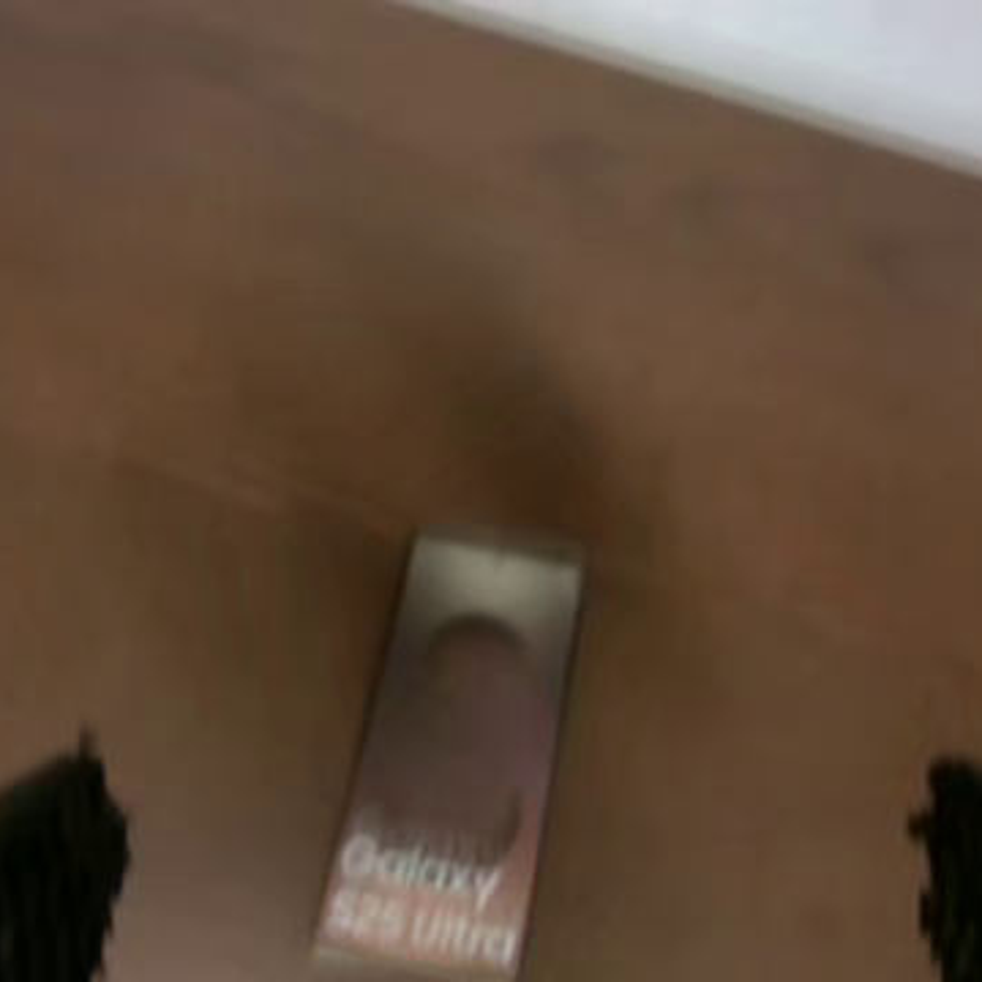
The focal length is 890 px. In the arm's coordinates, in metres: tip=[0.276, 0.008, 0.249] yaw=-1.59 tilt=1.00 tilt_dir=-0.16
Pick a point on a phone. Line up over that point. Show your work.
Phone: pixel (459, 751)
Where the gripper would land: (384, 947)
Error right in the picture ~ 0.023 m
Error up in the picture ~ 0.070 m
Picture right, in the arm's axes = (cos(yaw), sin(yaw)) = (cos(-1.59), sin(-1.59)) = (-0.019, -1.000)
Picture up, in the arm's axes = (-sin(yaw), cos(yaw)) = (1.000, -0.019)
Move = error right * picture right + error up * picture up = 0.023 * (-0.019, -1.000) + 0.070 * (1.000, -0.019) = (0.070, -0.024) m
Target = tip + move = (0.276, 0.008) + (0.070, -0.024) = (0.346, -0.016) m
Distance to move = sqrt(0.070**2 + (-0.024)**2) = 0.074 m
Lined up before moving (within 0.02 m)? 0.074 >= 0.02, so no
